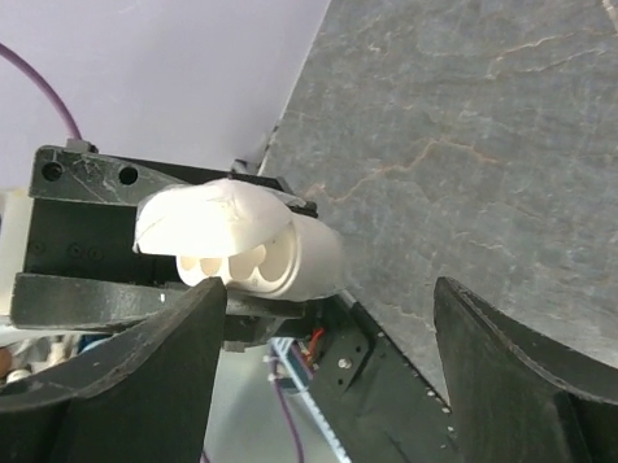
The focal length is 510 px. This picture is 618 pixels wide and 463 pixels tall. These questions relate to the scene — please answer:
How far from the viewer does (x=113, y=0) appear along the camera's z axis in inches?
23.78

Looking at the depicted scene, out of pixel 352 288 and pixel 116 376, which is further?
pixel 352 288

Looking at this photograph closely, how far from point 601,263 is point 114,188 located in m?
0.293

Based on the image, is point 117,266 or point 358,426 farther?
point 358,426

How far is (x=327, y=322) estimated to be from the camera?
52.2cm

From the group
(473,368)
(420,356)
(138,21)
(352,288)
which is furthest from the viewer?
(138,21)

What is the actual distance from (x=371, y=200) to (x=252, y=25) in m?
0.336

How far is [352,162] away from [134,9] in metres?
0.332

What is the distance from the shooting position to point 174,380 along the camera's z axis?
0.103 metres

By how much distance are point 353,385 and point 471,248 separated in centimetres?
18.0

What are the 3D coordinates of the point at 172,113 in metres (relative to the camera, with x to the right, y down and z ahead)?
(-0.188, -0.163, 0.704)

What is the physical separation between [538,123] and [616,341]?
165 mm

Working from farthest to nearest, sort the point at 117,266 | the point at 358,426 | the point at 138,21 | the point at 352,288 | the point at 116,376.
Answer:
1. the point at 138,21
2. the point at 352,288
3. the point at 358,426
4. the point at 117,266
5. the point at 116,376

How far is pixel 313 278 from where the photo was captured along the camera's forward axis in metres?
0.137

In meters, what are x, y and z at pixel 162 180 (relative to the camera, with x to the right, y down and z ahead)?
(-0.055, -0.019, 0.195)

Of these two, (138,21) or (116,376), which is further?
(138,21)

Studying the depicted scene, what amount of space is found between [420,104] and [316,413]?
32.8 centimetres

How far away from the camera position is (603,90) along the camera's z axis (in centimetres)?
33.4

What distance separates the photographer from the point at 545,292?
0.347 m

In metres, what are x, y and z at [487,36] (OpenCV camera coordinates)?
(0.154, -0.168, 0.423)

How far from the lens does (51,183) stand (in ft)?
0.664

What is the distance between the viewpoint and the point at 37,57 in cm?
60.2

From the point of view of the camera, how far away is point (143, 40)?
64.1 cm
